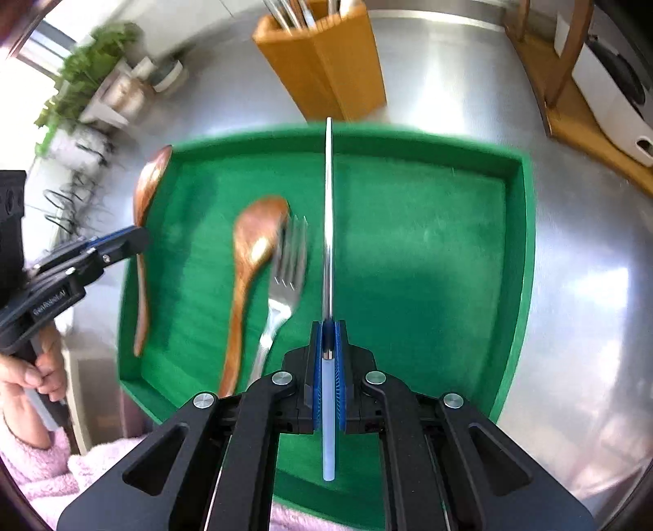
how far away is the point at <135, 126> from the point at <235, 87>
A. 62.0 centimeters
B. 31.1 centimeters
B

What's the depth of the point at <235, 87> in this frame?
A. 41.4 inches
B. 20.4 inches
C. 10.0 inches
C

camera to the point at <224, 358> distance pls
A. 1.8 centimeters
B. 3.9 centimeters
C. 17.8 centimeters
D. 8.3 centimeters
C

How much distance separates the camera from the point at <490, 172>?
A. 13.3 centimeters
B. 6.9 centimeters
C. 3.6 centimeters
A

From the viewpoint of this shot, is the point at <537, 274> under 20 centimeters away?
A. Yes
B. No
A

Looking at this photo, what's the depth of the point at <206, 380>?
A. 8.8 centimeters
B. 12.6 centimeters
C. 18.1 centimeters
C

